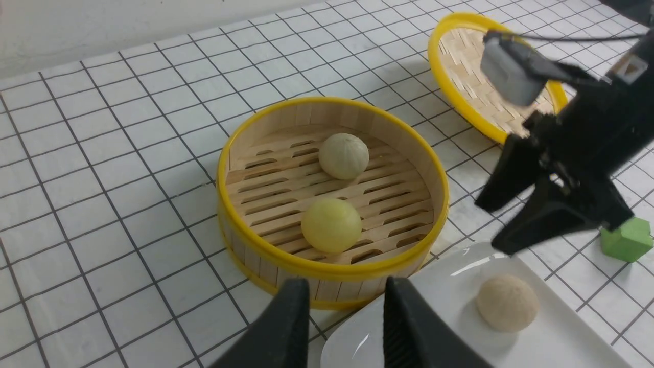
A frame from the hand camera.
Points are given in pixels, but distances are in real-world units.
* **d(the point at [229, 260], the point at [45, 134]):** 262 millimetres
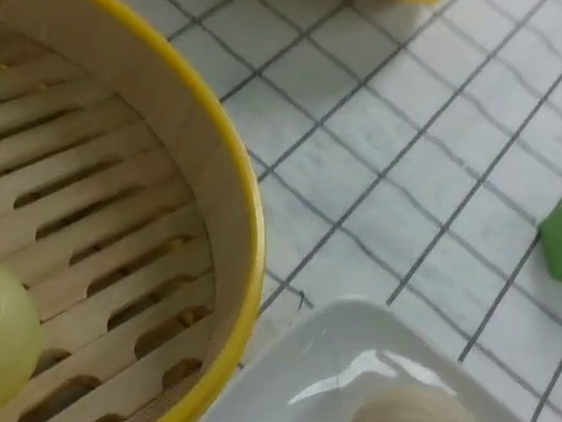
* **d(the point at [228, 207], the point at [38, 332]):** 89 millimetres
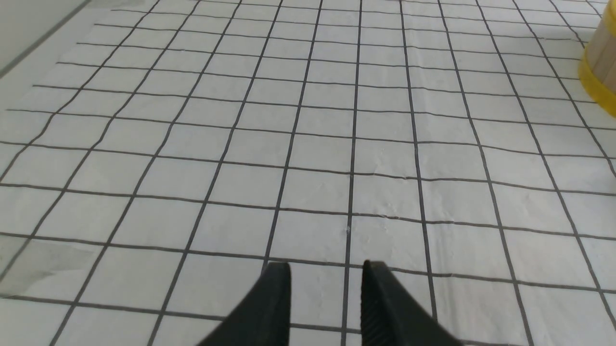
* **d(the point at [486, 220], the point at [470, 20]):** 312 millimetres
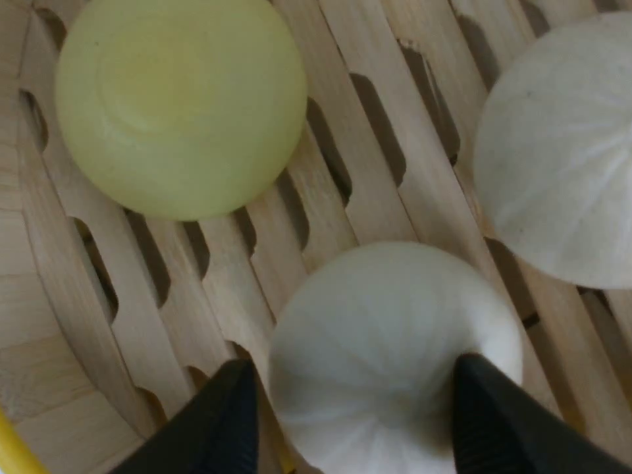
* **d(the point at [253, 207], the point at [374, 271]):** 48 millimetres
